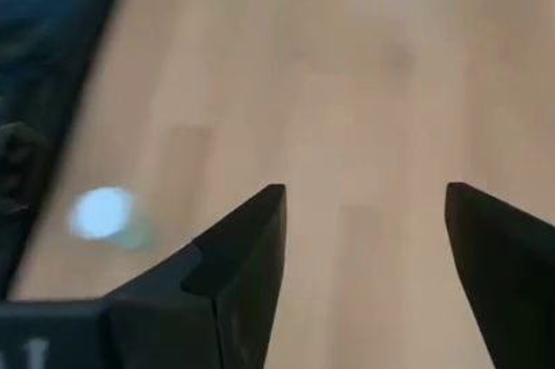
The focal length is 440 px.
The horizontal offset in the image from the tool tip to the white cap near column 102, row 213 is 0.131m to the left.
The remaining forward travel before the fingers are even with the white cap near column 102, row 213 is 0.103m.
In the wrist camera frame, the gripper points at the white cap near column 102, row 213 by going down.
